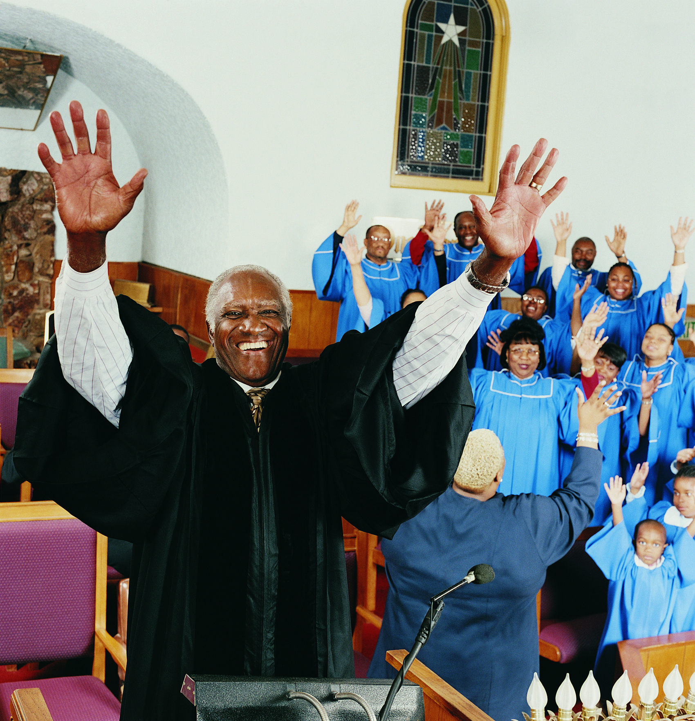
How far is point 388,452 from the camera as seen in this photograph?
4.41ft

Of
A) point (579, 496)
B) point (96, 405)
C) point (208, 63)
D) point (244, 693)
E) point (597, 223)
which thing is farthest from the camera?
point (597, 223)

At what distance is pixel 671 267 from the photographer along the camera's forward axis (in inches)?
214

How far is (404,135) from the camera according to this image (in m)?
6.63

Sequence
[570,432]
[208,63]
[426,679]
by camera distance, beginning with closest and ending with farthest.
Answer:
[426,679] → [570,432] → [208,63]

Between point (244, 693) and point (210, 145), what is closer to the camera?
point (244, 693)

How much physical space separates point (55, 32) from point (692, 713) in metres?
6.00

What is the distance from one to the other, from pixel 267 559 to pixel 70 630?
4.72 ft

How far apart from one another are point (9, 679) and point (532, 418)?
111 inches

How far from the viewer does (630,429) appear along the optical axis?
489 centimetres

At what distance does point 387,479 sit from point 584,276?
5.11m

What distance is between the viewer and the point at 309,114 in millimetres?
6121

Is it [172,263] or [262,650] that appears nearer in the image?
[262,650]

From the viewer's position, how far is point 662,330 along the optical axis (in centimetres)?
484

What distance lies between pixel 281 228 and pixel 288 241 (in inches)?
4.7

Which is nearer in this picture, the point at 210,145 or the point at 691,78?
the point at 210,145

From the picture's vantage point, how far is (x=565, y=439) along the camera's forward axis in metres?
4.30

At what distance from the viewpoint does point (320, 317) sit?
6328 mm

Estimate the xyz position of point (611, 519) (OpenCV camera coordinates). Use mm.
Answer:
(1158, 697, 3373)

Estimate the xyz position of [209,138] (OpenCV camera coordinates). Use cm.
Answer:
(-107, -172, 597)

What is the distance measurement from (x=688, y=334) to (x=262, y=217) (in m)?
4.24

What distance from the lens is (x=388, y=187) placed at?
6.48 metres

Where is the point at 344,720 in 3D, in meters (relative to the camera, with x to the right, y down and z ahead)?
(0.00, 0.49, 1.05)
